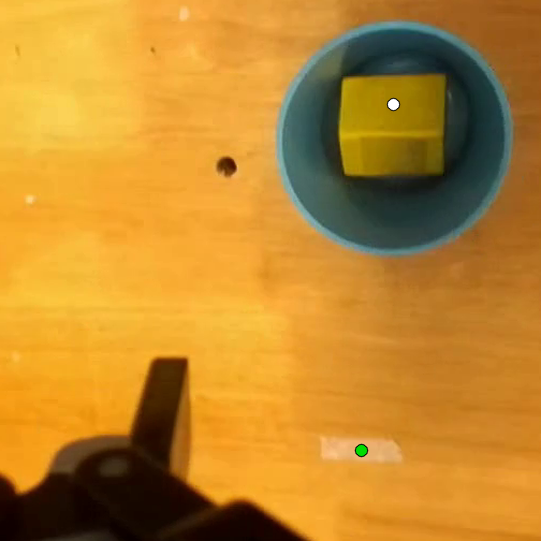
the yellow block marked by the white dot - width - 4.3 cm.
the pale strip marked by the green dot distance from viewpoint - 41.5 cm.
